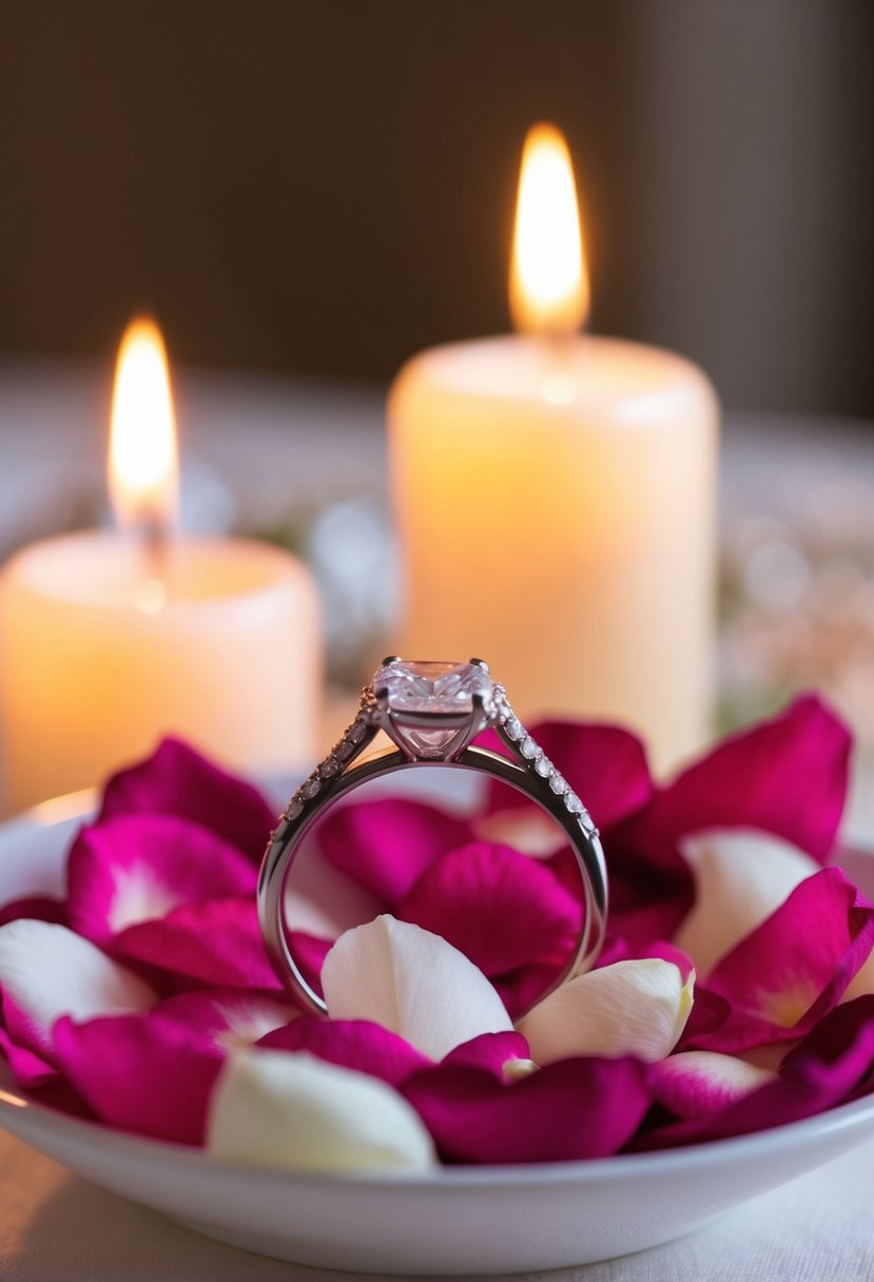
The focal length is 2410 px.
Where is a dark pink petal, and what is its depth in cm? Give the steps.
Pixel: (532, 1110)
Endpoints: (422, 1115), (647, 1105)
Size in pixels = √((647 − 422)² + (1115 − 1105)²) = 225 px
Real size ≈ 1.3 cm
Depth = focal length × real size / size in pixels = 2410 × 1.3 / 225 = 13.9 cm
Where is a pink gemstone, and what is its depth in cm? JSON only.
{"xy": [431, 700], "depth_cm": 14.9}
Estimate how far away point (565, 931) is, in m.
0.17
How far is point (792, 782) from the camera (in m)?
0.18
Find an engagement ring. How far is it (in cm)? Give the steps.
Pixel: (429, 739)
Endpoints: (273, 834), (545, 757)
Size in pixels = √((545 − 273)² + (834 − 757)²) = 283 px
Real size ≈ 1.8 cm
Depth = focal length × real size / size in pixels = 2410 × 1.8 / 283 = 15.3 cm
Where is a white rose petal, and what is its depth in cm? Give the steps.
Pixel: (311, 1117)
Endpoints: (214, 1099), (429, 1140)
Size in pixels = √((429 − 214)² + (1140 − 1099)²) = 219 px
Real size ≈ 1.2 cm
Depth = focal length × real size / size in pixels = 2410 × 1.2 / 219 = 13.2 cm
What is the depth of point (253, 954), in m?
0.16
